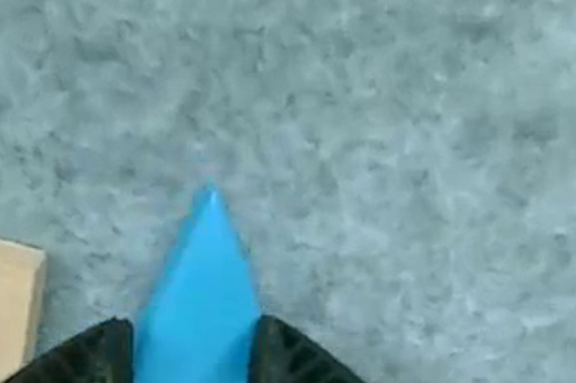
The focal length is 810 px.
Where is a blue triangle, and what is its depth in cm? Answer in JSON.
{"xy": [198, 281], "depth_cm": 12.0}
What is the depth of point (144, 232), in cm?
12.7
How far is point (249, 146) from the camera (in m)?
0.122
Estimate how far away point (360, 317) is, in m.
0.127
